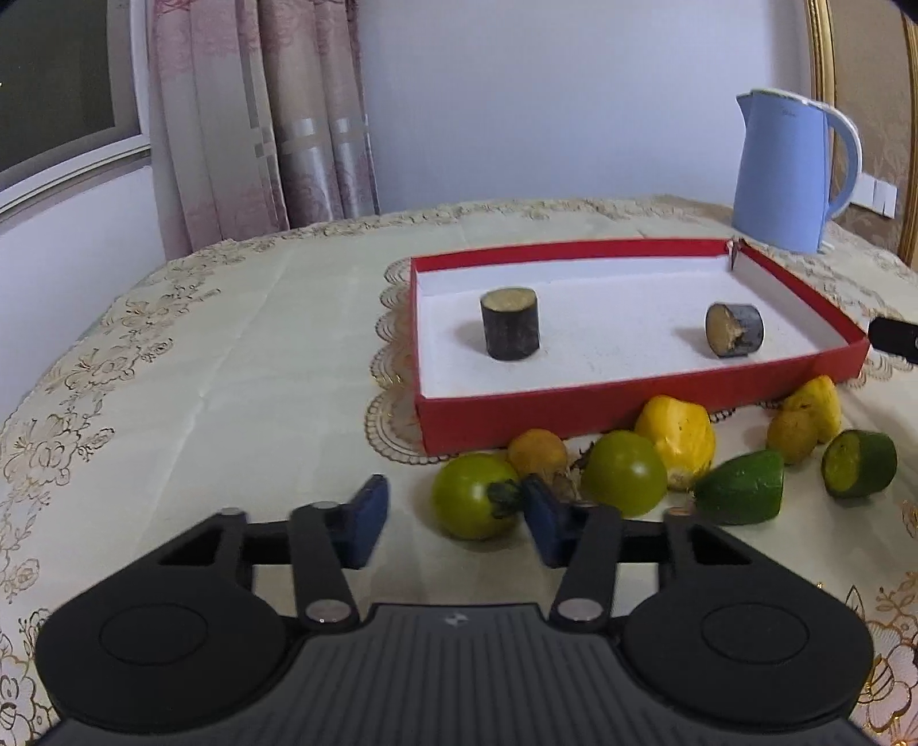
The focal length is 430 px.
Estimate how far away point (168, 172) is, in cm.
65.2
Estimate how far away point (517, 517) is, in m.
0.153
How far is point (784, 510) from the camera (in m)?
0.148
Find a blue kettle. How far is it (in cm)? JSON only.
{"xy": [782, 205], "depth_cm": 42.5}
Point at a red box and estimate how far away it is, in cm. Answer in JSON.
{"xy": [482, 420], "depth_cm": 18.8}
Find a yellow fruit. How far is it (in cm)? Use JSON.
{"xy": [792, 431], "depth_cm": 16.2}
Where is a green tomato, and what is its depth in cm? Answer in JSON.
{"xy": [476, 490], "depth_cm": 15.0}
